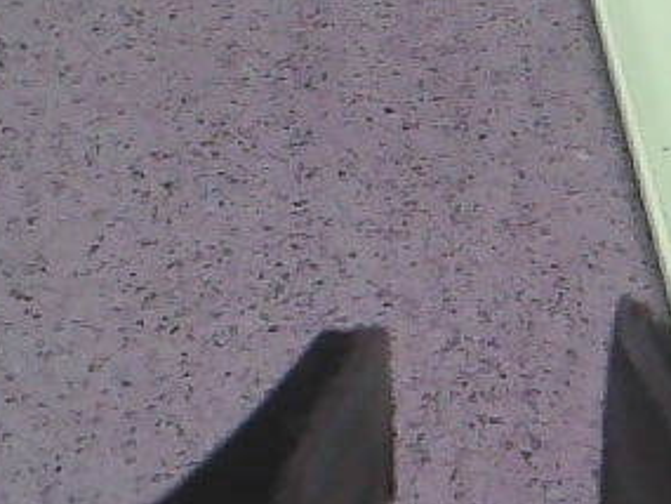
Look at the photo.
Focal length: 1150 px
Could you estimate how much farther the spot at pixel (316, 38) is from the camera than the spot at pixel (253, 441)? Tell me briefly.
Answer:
It's 293 millimeters deeper.
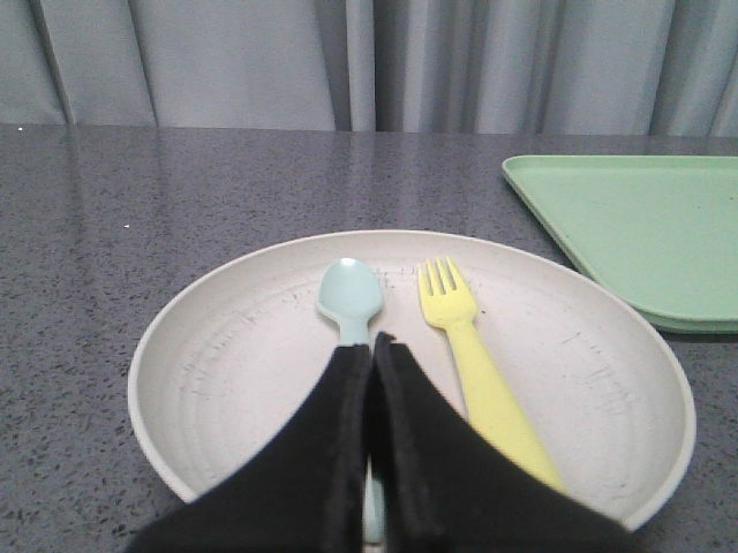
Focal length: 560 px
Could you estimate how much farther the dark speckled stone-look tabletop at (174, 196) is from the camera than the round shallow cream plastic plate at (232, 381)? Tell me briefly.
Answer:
It's 198 millimeters deeper.
